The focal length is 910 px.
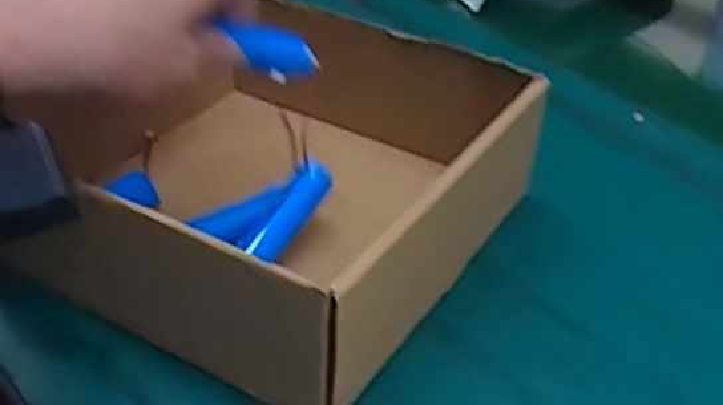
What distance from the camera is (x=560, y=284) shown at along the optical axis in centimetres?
46.1

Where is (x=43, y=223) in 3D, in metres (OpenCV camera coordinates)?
(-0.112, 0.007, 0.327)

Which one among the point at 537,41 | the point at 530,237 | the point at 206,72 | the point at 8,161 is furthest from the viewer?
the point at 537,41

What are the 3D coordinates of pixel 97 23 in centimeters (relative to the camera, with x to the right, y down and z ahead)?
(-10.7, -7.3, 37.5)

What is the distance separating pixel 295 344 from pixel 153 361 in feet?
0.252

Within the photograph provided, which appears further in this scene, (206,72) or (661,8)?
(661,8)

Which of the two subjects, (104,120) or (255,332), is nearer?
(255,332)

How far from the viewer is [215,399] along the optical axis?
367mm

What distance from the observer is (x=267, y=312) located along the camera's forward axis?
0.337 m

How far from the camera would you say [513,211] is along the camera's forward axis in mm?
477

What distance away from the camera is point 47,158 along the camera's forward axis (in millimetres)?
323

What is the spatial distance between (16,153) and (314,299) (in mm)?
115

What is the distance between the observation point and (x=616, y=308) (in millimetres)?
466

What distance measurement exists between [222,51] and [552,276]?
0.198 meters

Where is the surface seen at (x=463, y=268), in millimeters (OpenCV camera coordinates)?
(48, 31, 429)

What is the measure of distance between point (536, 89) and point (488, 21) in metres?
0.269

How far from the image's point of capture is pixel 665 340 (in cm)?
45.8

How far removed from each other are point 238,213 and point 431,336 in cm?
11.2

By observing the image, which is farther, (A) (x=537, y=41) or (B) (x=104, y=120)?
(A) (x=537, y=41)

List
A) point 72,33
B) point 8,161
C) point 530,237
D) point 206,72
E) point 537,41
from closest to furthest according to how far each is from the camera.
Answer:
1. point 8,161
2. point 72,33
3. point 206,72
4. point 530,237
5. point 537,41

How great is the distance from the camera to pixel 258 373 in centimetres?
35.7

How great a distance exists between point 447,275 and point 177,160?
177 mm

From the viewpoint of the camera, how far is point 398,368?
1.242 feet
